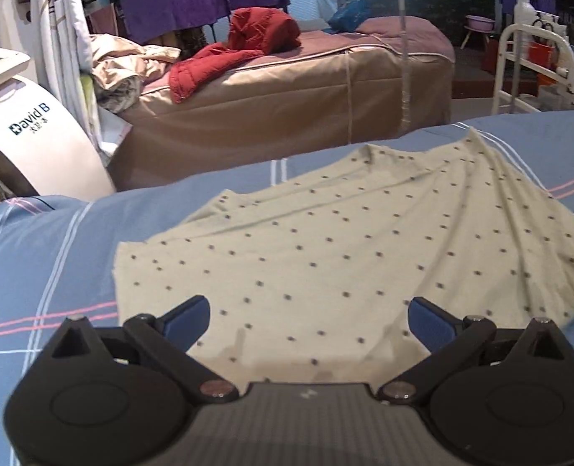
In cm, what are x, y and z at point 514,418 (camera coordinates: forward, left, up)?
(4.1, -4.4, -3.7)

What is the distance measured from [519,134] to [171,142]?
96.1 cm

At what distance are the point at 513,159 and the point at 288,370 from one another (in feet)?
1.16

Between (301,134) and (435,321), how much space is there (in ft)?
3.13

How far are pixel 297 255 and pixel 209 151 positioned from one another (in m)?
0.83

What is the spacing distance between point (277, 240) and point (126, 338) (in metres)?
0.21

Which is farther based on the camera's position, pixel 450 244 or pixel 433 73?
pixel 433 73

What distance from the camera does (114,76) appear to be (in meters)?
0.80

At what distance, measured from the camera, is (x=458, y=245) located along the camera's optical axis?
238 millimetres

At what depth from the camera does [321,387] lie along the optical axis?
6.2 centimetres

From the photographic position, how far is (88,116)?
31.75 inches

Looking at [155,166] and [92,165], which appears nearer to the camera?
[92,165]

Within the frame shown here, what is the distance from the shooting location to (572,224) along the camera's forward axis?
21.8cm

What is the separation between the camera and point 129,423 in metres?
0.05

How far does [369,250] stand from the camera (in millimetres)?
259

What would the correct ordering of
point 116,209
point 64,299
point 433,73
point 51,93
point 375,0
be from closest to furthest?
point 64,299 < point 116,209 < point 51,93 < point 433,73 < point 375,0

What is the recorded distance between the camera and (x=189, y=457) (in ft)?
0.14

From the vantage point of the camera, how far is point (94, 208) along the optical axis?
1.293ft

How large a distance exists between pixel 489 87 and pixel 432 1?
5.167ft

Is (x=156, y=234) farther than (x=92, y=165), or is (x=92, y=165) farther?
(x=92, y=165)

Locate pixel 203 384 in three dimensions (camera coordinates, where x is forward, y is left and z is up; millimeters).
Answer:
(64, 19, -34)

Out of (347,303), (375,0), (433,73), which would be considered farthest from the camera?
(375,0)

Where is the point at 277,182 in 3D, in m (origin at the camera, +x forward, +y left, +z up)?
(0.351, 0.011, 0.056)
